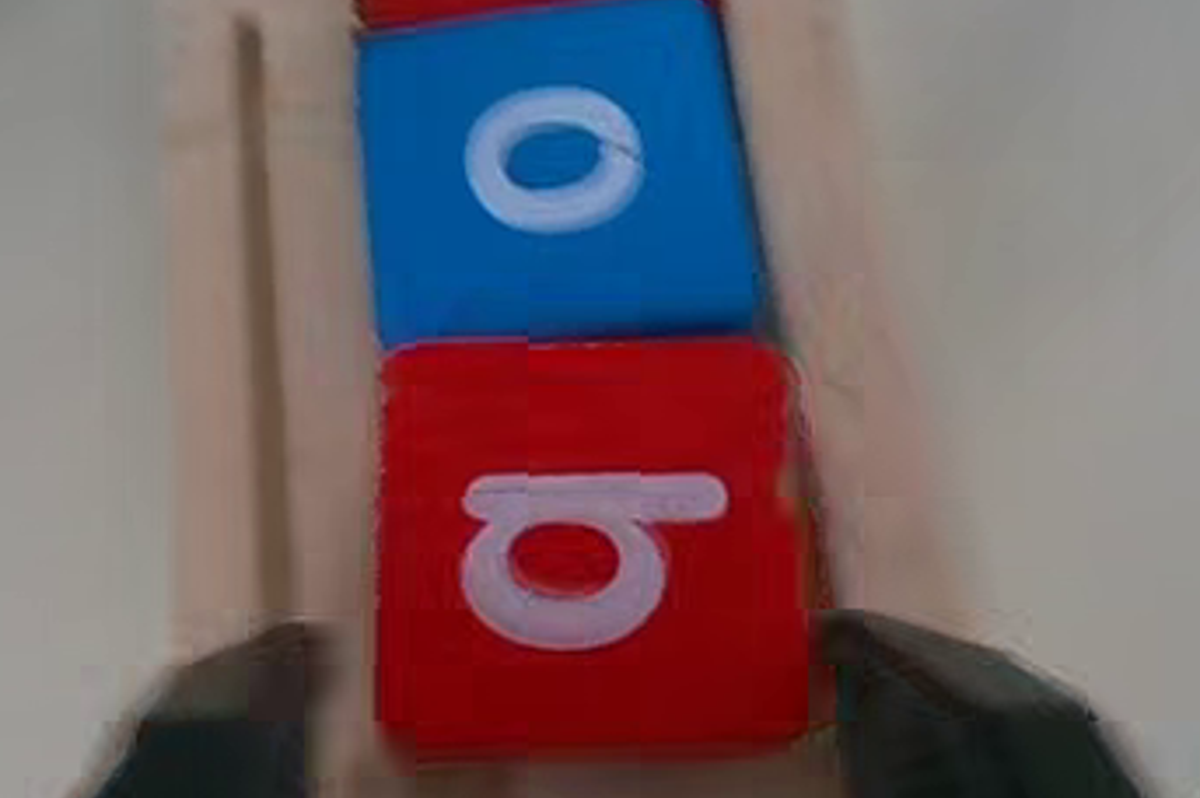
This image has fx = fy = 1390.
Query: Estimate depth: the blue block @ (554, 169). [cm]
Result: 11.5
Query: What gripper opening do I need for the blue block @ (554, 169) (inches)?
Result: 1.2
